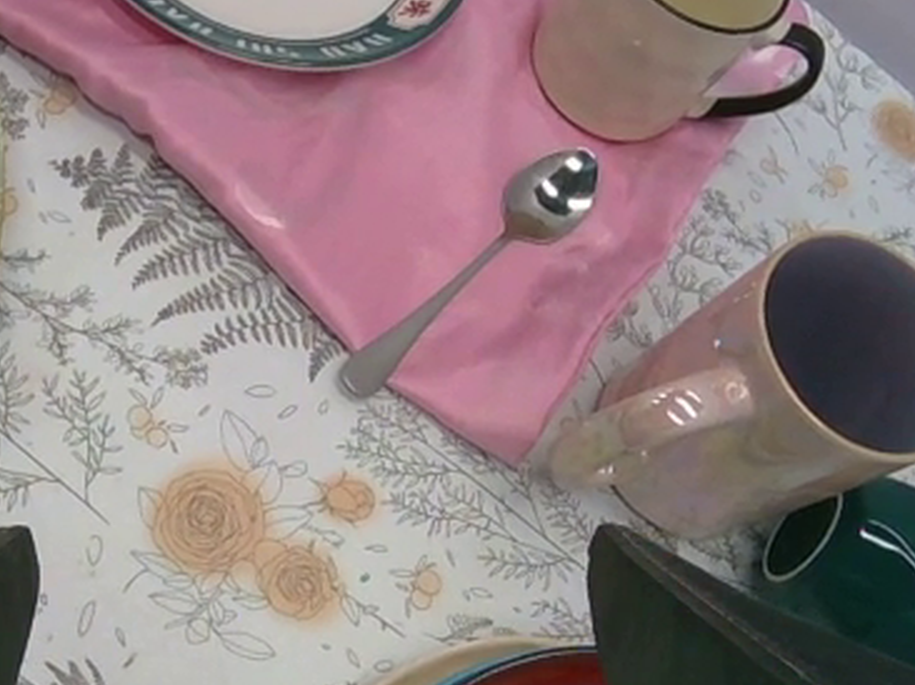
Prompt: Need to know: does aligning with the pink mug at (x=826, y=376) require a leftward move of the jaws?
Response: no

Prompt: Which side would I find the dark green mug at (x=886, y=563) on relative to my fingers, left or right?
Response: right

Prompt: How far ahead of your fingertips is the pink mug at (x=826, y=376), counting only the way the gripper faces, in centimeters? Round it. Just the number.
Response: 16

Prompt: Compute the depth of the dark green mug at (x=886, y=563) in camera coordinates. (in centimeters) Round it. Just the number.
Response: 36

